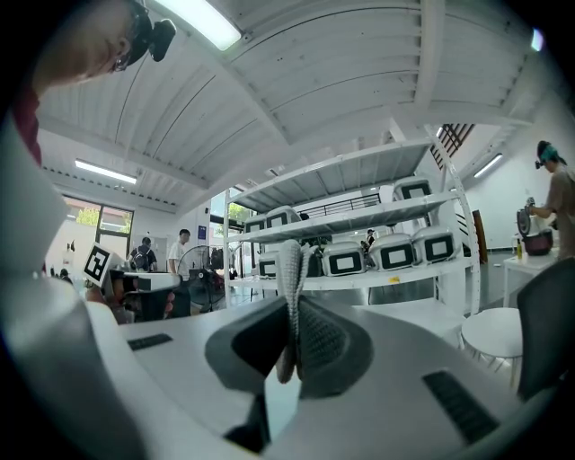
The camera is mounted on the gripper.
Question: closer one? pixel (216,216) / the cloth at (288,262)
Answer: Comparing how far pixel (216,216) and the cloth at (288,262) are from the camera, the nearer is the cloth at (288,262).

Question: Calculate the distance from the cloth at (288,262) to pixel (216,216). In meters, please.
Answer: The cloth at (288,262) and pixel (216,216) sit about 5.439 m from each other.

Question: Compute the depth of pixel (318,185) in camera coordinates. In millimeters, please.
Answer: From the viewpoint of this photo, pixel (318,185) is 1318 mm away.

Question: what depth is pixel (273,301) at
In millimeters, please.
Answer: From the viewpoint of this photo, pixel (273,301) is 91 mm away.

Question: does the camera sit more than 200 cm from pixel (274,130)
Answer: No.

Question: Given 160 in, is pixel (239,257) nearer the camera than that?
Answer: No.

